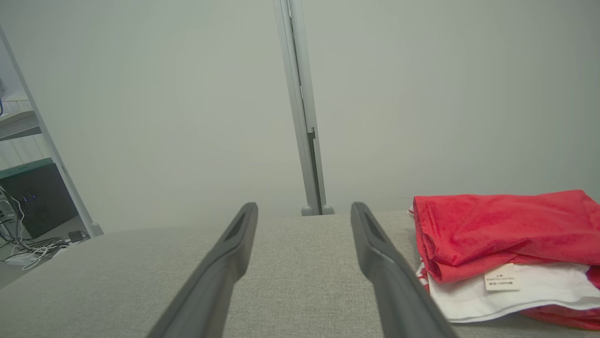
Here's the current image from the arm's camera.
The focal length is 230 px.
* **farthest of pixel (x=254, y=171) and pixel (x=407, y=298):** Pixel (x=254, y=171).
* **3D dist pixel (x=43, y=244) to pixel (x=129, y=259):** 63.1 inches.
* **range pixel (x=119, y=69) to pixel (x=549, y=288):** 42.3 inches.
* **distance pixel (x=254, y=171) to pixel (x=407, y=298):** 29.3 inches.
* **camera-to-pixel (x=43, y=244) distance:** 53.5 inches.
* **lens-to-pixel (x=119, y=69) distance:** 28.9 inches.
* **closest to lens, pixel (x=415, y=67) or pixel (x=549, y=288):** Pixel (x=549, y=288).
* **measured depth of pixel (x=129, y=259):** 16.0 inches.
